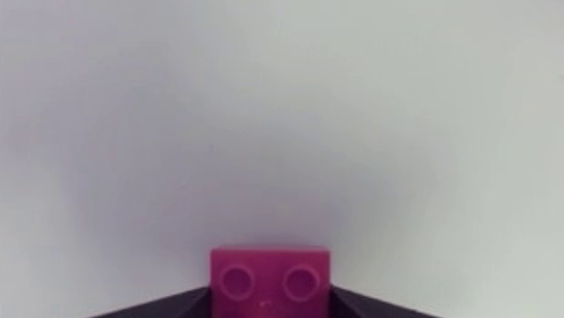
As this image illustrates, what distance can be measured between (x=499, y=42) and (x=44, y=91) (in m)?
0.192

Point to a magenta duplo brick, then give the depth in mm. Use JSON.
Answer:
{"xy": [268, 306], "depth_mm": 102}

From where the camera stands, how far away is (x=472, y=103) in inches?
5.36

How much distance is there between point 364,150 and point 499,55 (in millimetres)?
66

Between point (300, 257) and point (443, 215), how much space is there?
0.058m

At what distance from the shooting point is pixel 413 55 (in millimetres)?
142

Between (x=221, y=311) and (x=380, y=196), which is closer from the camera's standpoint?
(x=221, y=311)

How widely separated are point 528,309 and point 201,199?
0.415 feet

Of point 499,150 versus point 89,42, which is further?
point 89,42

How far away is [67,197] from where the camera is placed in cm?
15.3

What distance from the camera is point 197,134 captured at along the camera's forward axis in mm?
148

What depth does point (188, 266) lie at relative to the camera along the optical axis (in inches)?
5.57

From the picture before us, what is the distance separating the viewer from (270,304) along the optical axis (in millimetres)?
102

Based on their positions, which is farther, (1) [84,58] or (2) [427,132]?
(1) [84,58]

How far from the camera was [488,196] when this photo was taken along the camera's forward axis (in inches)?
5.14

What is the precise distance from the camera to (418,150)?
0.448 ft

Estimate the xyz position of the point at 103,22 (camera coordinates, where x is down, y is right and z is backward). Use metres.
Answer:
(-0.061, -0.078, -0.162)

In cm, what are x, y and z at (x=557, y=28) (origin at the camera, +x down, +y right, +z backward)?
(-5.6, 11.3, -13.5)
